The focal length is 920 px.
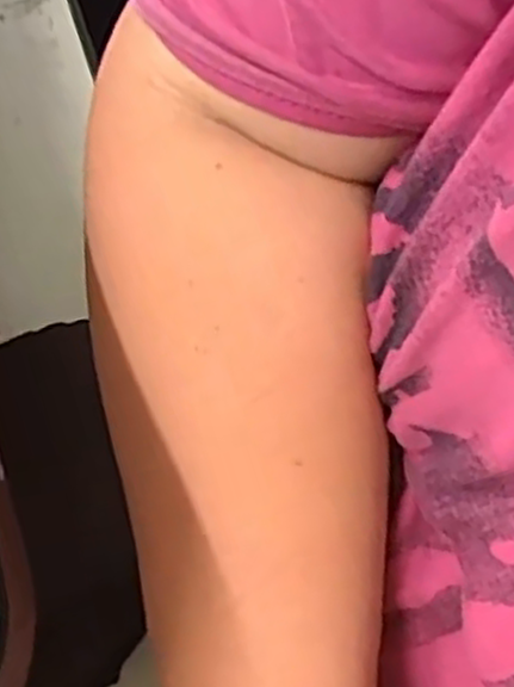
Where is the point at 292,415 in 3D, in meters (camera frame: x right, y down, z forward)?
(0.009, 0.018, 0.240)

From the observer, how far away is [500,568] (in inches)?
9.38

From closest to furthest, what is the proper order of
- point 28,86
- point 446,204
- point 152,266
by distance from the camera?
1. point 446,204
2. point 152,266
3. point 28,86

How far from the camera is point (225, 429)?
23.8 centimetres

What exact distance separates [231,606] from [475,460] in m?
0.072

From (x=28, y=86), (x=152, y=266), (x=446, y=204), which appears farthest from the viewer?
(x=28, y=86)

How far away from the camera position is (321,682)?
0.240 meters

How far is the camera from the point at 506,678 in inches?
9.17

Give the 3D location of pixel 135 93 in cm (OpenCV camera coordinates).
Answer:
(-3.4, -7.0, 25.3)

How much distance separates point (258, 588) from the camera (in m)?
0.240

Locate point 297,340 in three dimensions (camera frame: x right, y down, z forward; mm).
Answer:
(10, -1, 240)

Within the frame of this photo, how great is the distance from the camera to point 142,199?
246 millimetres

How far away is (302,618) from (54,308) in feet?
0.645

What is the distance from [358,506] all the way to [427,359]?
0.148ft

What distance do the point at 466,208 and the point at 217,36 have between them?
0.076 m

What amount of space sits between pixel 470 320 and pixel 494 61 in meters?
0.059

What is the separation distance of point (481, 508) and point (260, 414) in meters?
0.064

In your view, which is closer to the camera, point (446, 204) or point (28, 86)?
point (446, 204)

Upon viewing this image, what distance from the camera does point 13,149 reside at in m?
0.421

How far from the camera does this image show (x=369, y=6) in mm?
209

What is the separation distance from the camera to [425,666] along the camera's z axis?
28.3 centimetres

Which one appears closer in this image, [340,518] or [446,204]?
[446,204]
